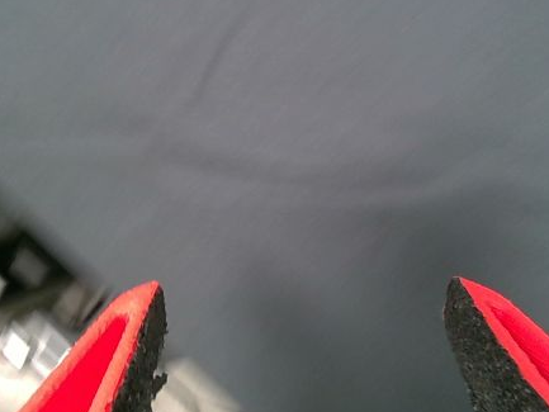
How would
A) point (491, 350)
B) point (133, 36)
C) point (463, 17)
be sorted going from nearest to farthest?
point (491, 350)
point (463, 17)
point (133, 36)

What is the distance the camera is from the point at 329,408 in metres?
0.183

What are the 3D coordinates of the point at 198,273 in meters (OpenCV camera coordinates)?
(-0.028, 0.025, 0.183)

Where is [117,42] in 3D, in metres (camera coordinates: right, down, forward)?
(-0.056, -0.058, 0.169)

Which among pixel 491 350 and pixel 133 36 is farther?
pixel 133 36

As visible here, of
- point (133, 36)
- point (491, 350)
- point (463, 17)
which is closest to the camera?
point (491, 350)

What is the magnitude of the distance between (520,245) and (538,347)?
0.297ft

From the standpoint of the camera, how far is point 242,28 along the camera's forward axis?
16.0 cm

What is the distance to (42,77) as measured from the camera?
0.177 metres

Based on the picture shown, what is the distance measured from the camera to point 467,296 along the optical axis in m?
0.092

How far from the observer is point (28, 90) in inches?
7.06

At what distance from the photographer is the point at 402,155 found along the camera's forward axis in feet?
0.524

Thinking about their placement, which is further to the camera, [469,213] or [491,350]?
[469,213]

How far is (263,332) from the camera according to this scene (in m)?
0.182

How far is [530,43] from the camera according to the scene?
146 millimetres

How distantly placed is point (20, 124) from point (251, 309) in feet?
0.369

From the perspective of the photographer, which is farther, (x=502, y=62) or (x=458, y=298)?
(x=502, y=62)

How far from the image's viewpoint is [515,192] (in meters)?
0.156

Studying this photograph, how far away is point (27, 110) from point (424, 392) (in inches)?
7.03

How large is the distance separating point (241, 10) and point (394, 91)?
57 millimetres

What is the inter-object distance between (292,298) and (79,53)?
11.7 cm

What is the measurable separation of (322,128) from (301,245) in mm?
41

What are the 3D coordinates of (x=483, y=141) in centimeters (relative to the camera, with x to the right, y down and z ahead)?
(6.6, -2.0, 15.4)
